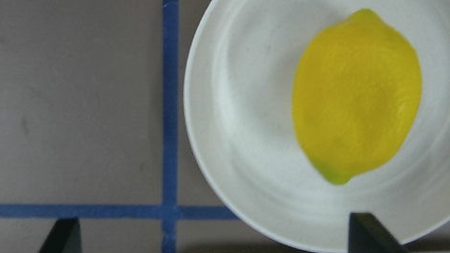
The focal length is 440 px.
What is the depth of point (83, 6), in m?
0.269
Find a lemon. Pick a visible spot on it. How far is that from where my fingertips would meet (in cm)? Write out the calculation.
Where the fingertips would meet: at (211, 225), depth ≈ 16.0 cm
Lemon: at (357, 90), depth ≈ 21.5 cm
Ahead = object depth − fingertip depth = 21.5 − 16.0 = 5.5 cm
Right of the fingertips ≈ 7.5 cm
Down from the fingertips ≈ -4.6 cm
Distance = √(ahead² + right² + down²) = √(5.5² + 7.5² + (-4.6)²) = 10.4 cm
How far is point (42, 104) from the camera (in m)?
0.279
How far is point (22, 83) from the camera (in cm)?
27.7
